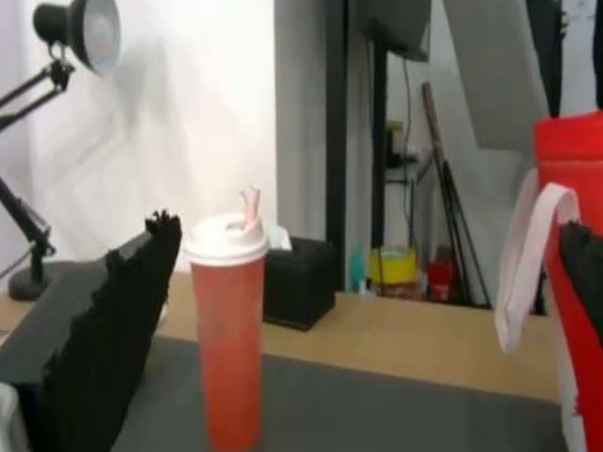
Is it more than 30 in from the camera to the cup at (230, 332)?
no
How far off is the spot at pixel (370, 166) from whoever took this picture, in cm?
approx. 157.1 cm
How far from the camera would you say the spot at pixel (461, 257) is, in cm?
approx. 261.7 cm
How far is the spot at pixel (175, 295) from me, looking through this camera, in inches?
approx. 37.7 in
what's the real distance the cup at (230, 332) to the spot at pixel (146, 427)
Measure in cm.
approx. 17.5 cm
